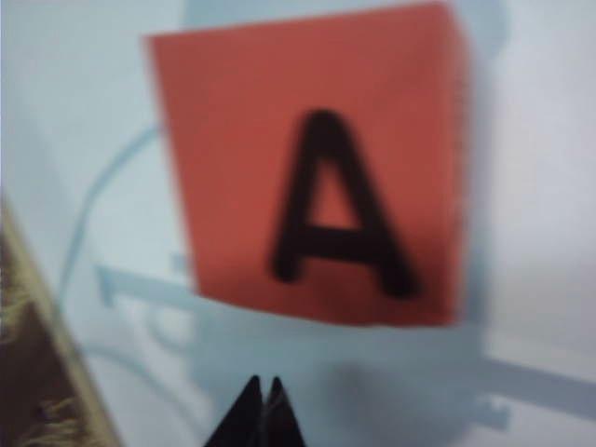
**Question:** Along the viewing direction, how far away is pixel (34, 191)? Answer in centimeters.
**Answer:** 17 centimeters from the camera.

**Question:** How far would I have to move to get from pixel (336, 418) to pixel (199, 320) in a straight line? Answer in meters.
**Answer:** Close to 0.06 meters.

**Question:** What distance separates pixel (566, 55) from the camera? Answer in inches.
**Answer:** Its depth is about 4 inches.

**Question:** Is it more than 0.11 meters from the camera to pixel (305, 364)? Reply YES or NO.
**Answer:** YES

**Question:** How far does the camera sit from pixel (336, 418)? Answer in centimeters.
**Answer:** It's roughly 14 centimeters from the lens.

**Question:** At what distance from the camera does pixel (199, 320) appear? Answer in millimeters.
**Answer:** Roughly 158 millimeters from the viewpoint.

